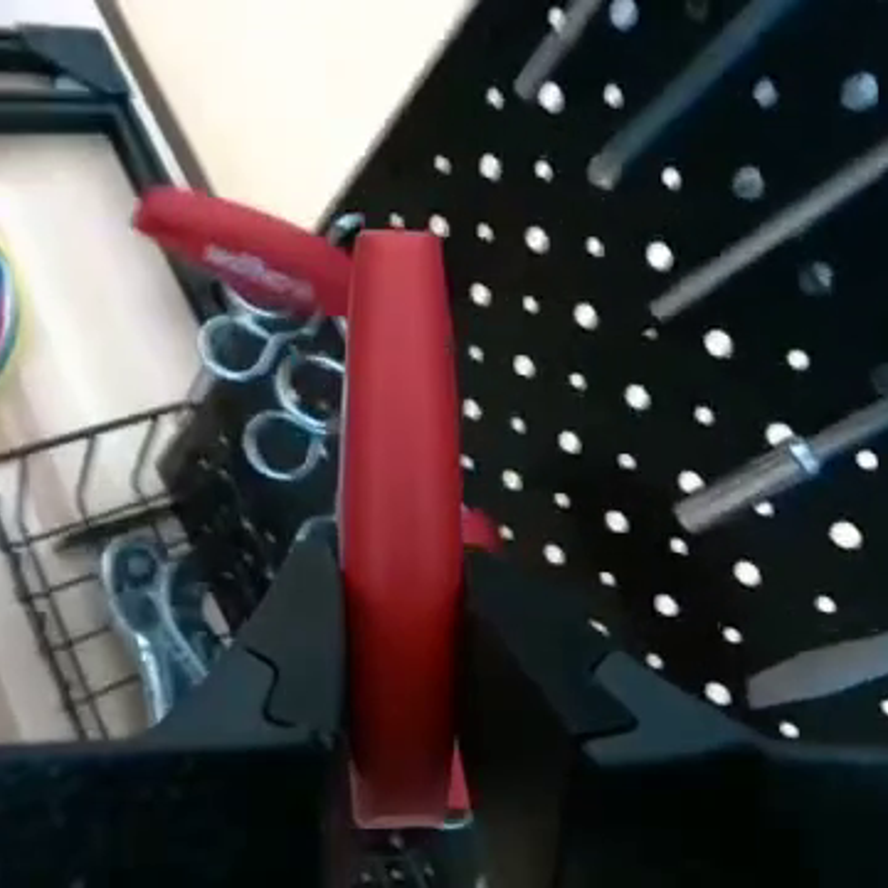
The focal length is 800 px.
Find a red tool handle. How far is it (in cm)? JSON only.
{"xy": [279, 262], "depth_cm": 23.1}
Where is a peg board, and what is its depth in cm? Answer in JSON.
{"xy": [625, 405], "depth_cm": 20.7}
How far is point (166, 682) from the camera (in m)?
0.364
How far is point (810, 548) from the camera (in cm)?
18.0
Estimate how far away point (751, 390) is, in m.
0.181
